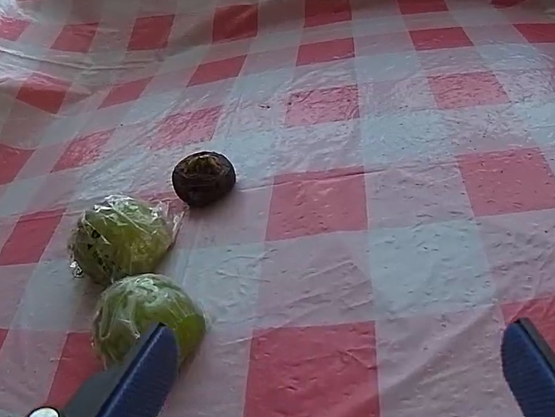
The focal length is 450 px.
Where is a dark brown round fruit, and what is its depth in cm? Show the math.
Pixel: (203, 177)
Opposite edges: (176, 191), (231, 164)
Apparent span = sqrt((231 - 176)**2 + (191 - 164)**2) = 61 px
Physical span ~ 3.9 cm
Depth = focal length * physical span / apparent span = 450 * 3.9 / 61 = 28.8 cm
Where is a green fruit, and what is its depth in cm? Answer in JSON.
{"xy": [139, 301], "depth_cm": 18.2}
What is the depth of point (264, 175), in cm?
28.9
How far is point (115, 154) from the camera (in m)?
0.348
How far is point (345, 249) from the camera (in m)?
0.230
